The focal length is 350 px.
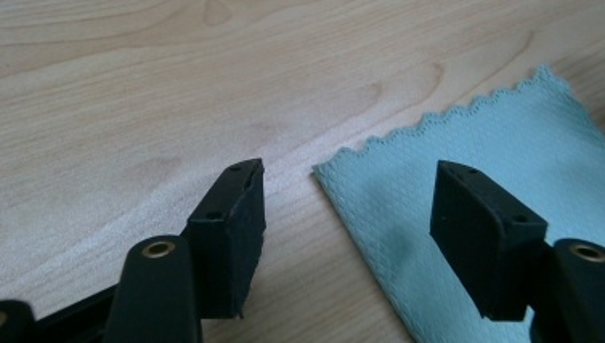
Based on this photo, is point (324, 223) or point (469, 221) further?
point (324, 223)

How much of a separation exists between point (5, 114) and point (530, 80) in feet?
0.67

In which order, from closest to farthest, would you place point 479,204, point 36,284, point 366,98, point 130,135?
point 479,204, point 36,284, point 130,135, point 366,98

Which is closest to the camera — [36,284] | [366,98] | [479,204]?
[479,204]

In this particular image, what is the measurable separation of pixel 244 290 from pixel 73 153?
0.250 ft

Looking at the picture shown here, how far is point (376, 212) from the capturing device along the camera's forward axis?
0.385 ft

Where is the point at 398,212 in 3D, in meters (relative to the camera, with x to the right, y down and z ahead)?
(0.033, 0.014, 0.119)

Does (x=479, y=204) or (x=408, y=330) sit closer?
(x=479, y=204)

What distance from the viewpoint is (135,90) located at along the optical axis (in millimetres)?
123

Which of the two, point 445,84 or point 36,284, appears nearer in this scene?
point 36,284

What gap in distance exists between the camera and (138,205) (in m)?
0.11

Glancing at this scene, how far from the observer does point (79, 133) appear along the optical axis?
0.372ft

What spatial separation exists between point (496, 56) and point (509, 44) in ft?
0.04

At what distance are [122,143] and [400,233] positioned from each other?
0.314 ft

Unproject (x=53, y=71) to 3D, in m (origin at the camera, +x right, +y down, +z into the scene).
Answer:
(-0.085, -0.035, 0.121)

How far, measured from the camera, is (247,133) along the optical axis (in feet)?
0.40

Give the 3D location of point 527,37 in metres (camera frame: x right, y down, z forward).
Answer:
(0.113, -0.068, 0.169)

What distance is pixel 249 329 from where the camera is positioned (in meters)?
0.10

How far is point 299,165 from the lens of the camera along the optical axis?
0.12 m

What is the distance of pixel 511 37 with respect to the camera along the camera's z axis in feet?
0.55

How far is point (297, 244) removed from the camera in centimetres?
10.9

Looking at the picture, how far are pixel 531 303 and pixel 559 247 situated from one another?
0.01m
